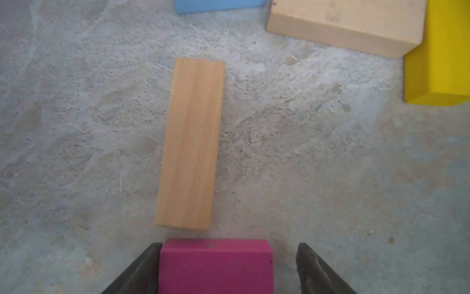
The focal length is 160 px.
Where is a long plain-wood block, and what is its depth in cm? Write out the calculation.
Location: (185, 197)
Edges: (165, 141), (218, 146)
Apparent size = sqrt((218 - 165)**2 + (146 - 141)**2) = 53 px
Actual size ~ 2.9 cm
Distance = focal length * actual size / apparent size = 160 * 2.9 / 53 = 8.8 cm
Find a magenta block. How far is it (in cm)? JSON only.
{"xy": [209, 265], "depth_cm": 8.3}
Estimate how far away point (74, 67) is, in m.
0.110
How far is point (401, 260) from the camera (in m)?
0.100
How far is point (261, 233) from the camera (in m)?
0.101
